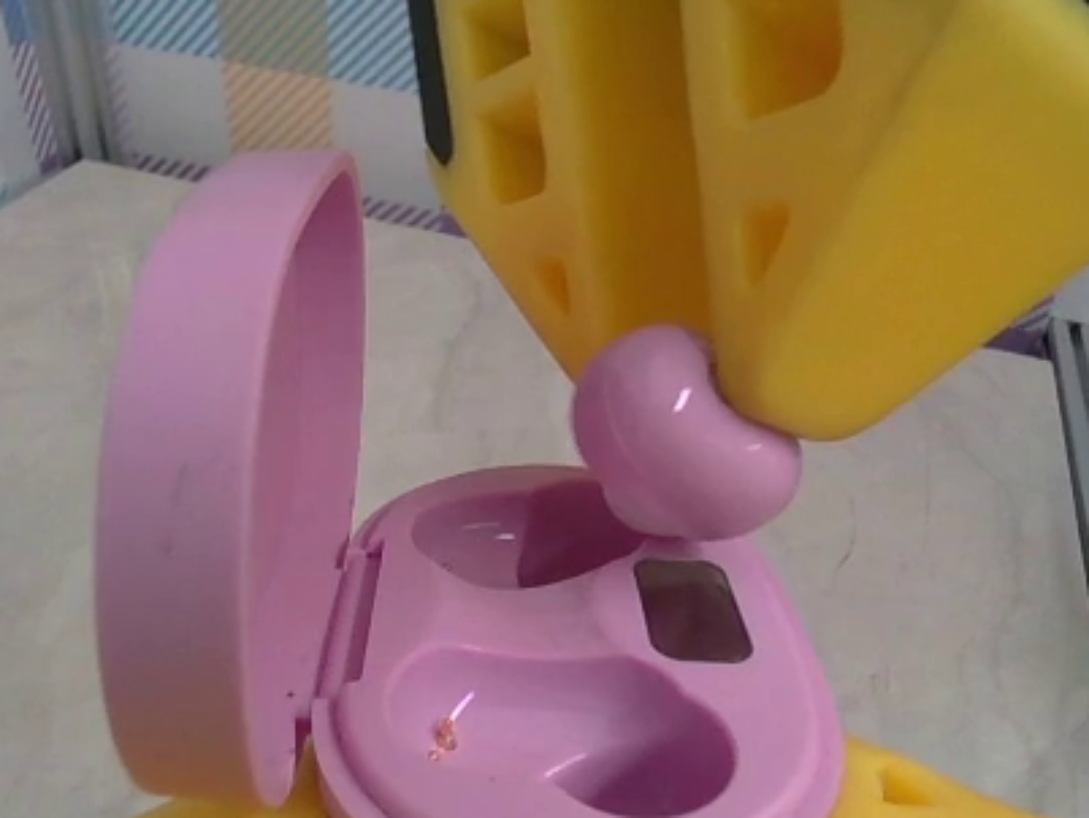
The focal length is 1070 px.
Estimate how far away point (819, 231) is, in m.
0.07
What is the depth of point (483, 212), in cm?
10.7
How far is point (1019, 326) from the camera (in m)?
0.73
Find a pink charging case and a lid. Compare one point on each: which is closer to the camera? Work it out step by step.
Pink charging case: at (562, 708), depth: about 8.2 cm
Lid: at (228, 450), depth: about 5.3 cm
Depths: 5.3 < 8.2
Answer: lid
